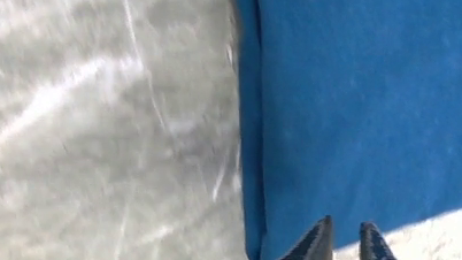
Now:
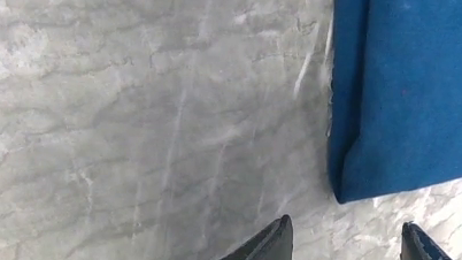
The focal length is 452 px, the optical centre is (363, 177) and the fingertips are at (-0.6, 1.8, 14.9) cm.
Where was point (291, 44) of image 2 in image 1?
[208, 163]
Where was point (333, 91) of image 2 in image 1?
[244, 192]
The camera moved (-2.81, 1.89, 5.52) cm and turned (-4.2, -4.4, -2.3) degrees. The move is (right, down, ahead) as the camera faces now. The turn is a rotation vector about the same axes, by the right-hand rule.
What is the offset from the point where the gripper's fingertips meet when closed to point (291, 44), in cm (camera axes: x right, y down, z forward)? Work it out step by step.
In image 1: (208, 163)
Lens distortion: small
Without the rotation = (208, 163) rotated by (4.2, 4.4, 2.3) degrees = (246, 125)
Parallax in y = 125 - 44 = 81 px
Pixels from centre = 125 - 177 = -52 px
Depth = (focal length * move down - pixels from centre * move ahead) / parallax = (452 * 1.89 - (-52) * 5.52) / 81 = (854.28 - (-287.04)) / 81 = 1141.32 / 81 = 14.1 cm
Right of the camera = (x - centre x) * depth / focal length = (291 - 363) * 14.1 / 452 = -2.2 cm
Down from the camera = (y - centre y) * depth / focal length = (44 - 177) * 14.1 / 452 = -4.1 cm
From the fingertips = (right, down, depth) - fingertips = (-2.2, -4.1, 14.1) - (-0.6, 1.8, 14.9) = (-1.6, -5.9, -0.8) cm
Would closing now pinch that exact spot? no
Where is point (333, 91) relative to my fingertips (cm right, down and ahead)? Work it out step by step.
In image 1: (244, 192)
Lens distortion: small
Without the rotation = (244, 192) rotated by (4.2, 4.4, 2.3) degrees = (281, 155)
Parallax in y = 155 - 91 = 64 px
Pixels from centre = 155 - 177 = -22 px
Depth = (focal length * move down - pixels from centre * move ahead) / parallax = (452 * 1.89 - (-22) * 5.52) / 64 = (854.28 - (-121.44)) / 64 = 975.72 / 64 = 15.2 cm
Right of the camera = (x - centre x) * depth / focal length = (333 - 363) * 15.2 / 452 = -1.0 cm
Down from the camera = (y - centre y) * depth / focal length = (91 - 177) * 15.2 / 452 = -2.9 cm
From the fingertips = (right, down, depth) - fingertips = (-1.0, -2.9, 15.2) - (-0.6, 1.8, 14.9) = (-0.4, -4.7, 0.3) cm
Would closing now pinch that exact spot? no
